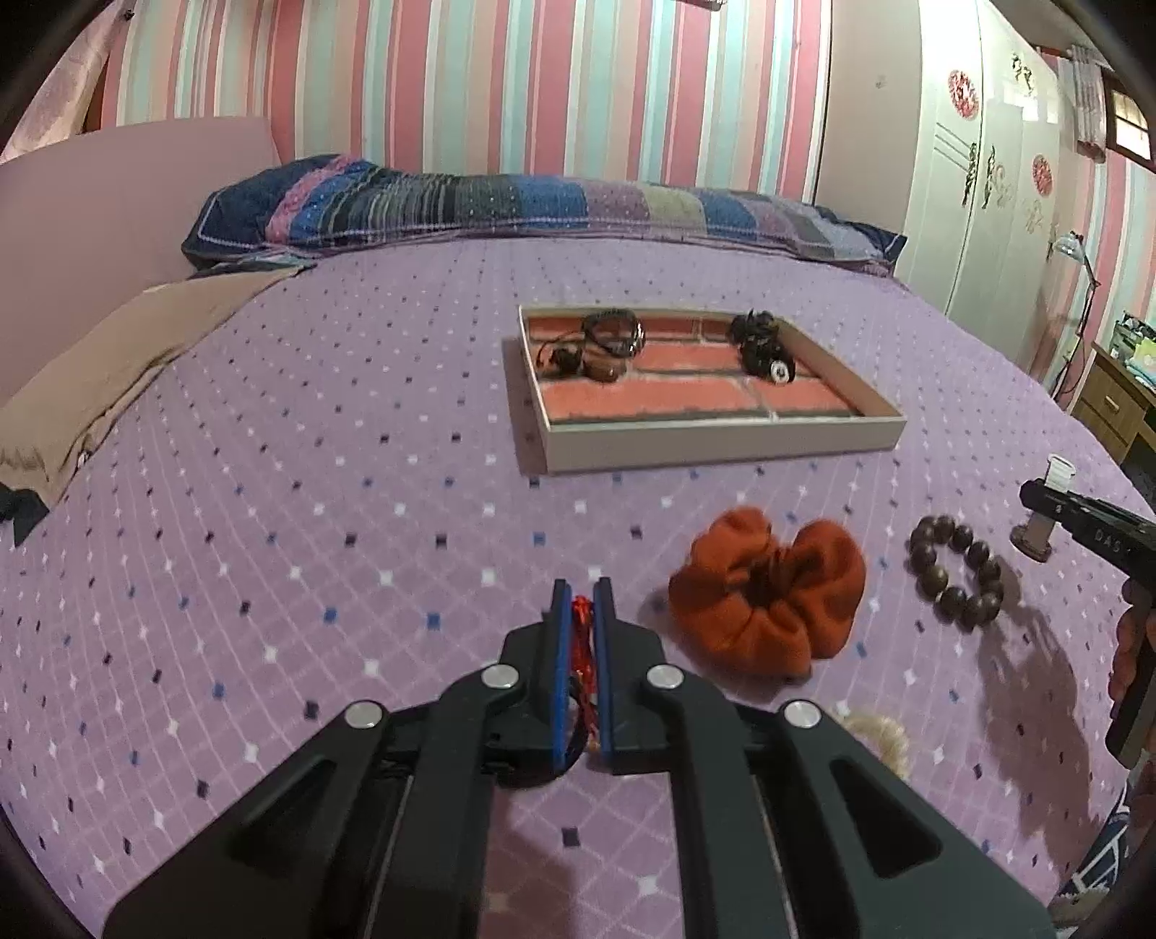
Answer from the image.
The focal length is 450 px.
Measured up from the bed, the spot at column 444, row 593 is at 0.0 cm.
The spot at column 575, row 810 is 0.0 cm above the bed.
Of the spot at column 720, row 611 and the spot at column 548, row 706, the spot at column 720, row 611 is lower.
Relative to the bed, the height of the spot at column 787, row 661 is 2.7 cm.
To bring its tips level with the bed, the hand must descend 7.3 cm.
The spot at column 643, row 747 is 11.0 cm above the bed.
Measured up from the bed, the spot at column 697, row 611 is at 1.9 cm.
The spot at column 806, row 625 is 3.7 cm above the bed.
